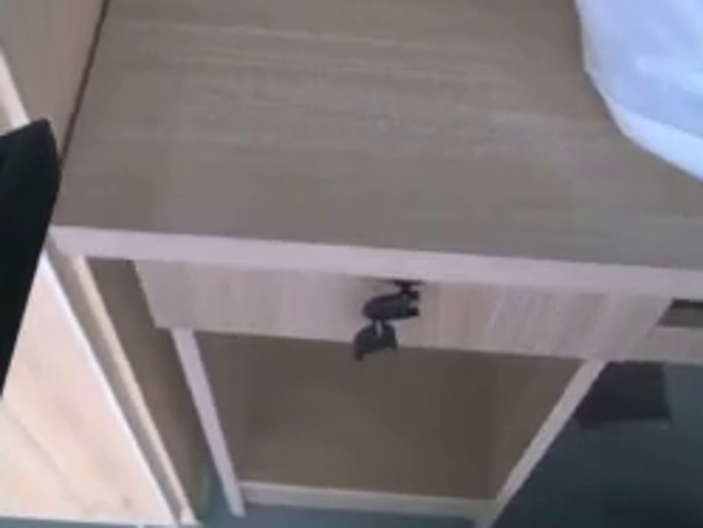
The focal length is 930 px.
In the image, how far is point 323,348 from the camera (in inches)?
42.89

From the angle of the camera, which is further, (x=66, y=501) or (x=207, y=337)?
(x=66, y=501)

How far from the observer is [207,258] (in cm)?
46.7

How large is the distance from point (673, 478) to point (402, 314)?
793mm

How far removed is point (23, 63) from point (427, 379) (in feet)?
2.465

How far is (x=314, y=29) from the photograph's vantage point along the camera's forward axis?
516mm

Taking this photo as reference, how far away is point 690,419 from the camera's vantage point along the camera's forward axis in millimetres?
1202

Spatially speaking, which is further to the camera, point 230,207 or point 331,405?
point 331,405

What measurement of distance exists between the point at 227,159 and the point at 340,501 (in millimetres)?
681

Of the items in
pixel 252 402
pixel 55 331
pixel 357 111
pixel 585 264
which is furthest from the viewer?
pixel 252 402

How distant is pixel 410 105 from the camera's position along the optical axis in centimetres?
49.3

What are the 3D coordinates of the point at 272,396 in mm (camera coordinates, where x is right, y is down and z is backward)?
(-85, 149, -1062)

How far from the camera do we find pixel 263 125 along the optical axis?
48.2cm

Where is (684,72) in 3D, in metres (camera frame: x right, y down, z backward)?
(0.157, -0.090, -0.435)

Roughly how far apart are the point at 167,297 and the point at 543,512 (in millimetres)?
733

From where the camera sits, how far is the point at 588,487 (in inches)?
45.53

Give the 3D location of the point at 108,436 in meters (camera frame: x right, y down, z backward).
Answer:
(-0.193, 0.139, -0.763)

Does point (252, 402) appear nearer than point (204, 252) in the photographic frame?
No

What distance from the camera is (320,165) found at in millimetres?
472

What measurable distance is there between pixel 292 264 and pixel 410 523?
28.99 inches

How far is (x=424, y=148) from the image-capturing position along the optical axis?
48.0cm

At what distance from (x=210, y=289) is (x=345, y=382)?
565 mm

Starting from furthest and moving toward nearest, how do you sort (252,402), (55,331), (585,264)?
(252,402) > (55,331) > (585,264)
